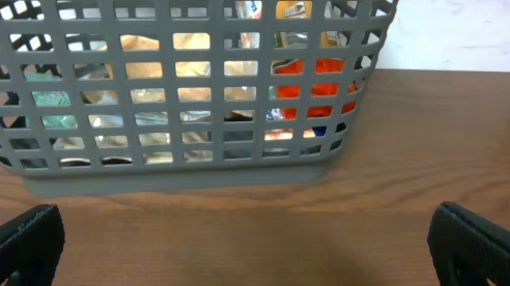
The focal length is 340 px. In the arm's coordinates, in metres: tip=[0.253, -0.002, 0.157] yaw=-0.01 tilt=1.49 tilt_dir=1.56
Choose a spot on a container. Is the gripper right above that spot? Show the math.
Container: pixel (169, 49)
Where the gripper would land: below the image
Offset right in the image ≈ -0.058 m
Offset up in the image ≈ 0.162 m
Image right, in the arm's axes = (cos(yaw), sin(yaw)) = (cos(-0.01), sin(-0.01)) = (1.000, -0.010)
Image up, in the arm's axes = (-sin(yaw), cos(yaw)) = (0.010, 1.000)
Move = offset right × image right + offset up × image up = -0.058 × (1.000, -0.010) + 0.162 × (0.010, 1.000) = (-0.056, 0.163) m
Target = tip + move = (0.253, -0.002) + (-0.056, 0.163) = (0.197, 0.161) m
Distance to move = √((-0.056)² + 0.163²) = 0.172 m
Lined up (within 0.02 m)? 0.172 ≥ 0.02, so no
